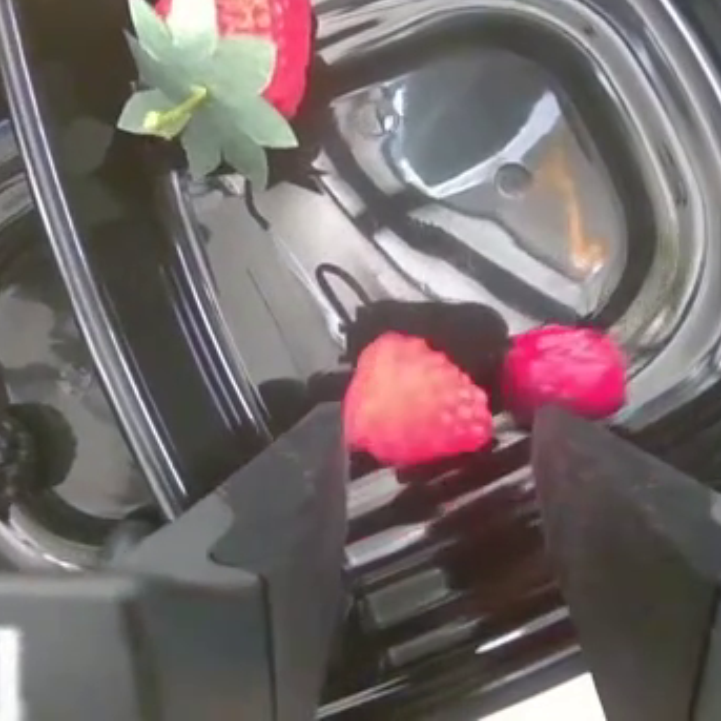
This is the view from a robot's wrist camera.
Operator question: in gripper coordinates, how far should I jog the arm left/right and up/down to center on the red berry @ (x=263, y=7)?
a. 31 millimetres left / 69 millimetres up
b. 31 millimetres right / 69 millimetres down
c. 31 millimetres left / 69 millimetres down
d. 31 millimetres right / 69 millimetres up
a.

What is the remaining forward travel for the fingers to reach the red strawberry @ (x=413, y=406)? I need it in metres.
0.011 metres

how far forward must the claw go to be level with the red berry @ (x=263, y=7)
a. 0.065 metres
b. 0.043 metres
b.

